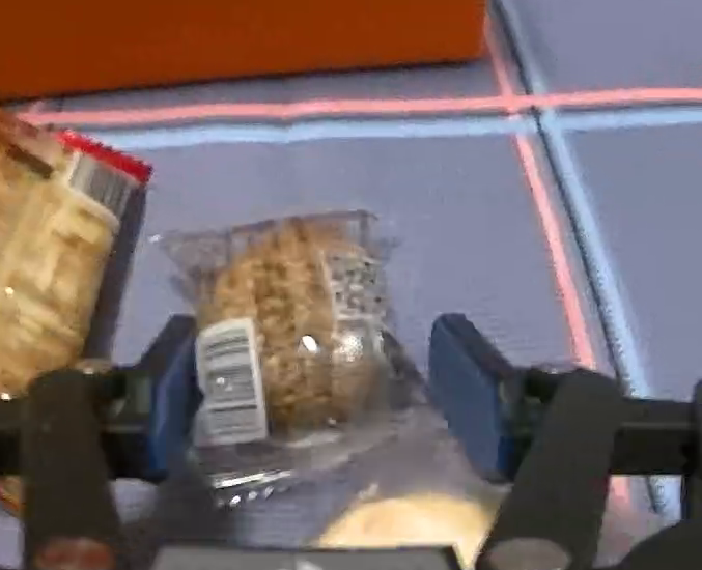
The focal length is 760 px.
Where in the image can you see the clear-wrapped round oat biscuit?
(299, 323)

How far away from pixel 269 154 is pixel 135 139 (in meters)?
0.04

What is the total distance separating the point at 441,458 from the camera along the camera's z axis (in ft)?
0.45

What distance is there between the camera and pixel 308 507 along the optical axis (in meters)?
0.14

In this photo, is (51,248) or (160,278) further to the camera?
(160,278)

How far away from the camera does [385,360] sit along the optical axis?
0.442ft

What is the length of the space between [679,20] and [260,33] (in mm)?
162

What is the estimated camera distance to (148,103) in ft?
0.75

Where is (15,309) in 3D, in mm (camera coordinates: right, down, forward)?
(-69, 7, 149)

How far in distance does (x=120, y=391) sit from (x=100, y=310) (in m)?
0.09

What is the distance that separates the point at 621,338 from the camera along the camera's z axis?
0.584 feet

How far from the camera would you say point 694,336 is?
0.18m

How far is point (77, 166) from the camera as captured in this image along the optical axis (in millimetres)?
177

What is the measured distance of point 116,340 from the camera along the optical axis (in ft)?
0.58

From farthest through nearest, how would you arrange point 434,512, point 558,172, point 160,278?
point 558,172 > point 160,278 > point 434,512

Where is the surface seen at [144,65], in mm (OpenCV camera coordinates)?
(-64, -66, 225)

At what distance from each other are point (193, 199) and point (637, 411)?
14.4 cm

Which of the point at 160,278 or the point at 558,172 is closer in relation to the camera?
the point at 160,278
